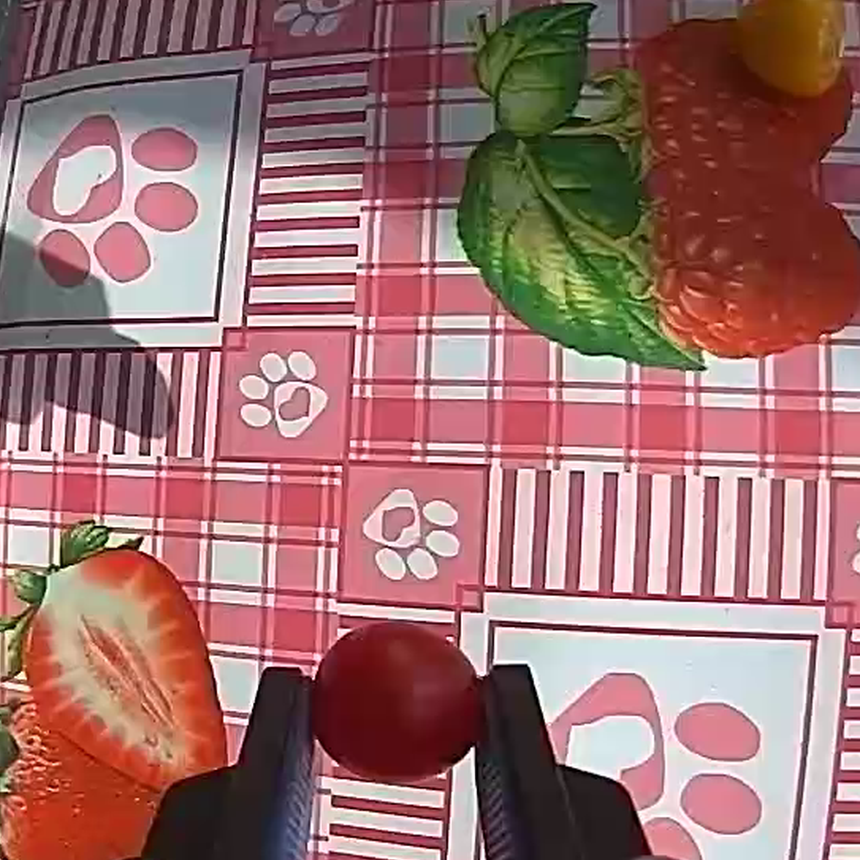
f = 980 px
1. What would you say the width of the red tomato at pixel column 399, row 699 is? Reply in plain English.
Approximately 20 millimeters.
2. Which is further off, the red tomato at pixel column 399, row 699 or the yellow fruit at pixel column 795, row 27? Reply in plain English.
That would be the yellow fruit.
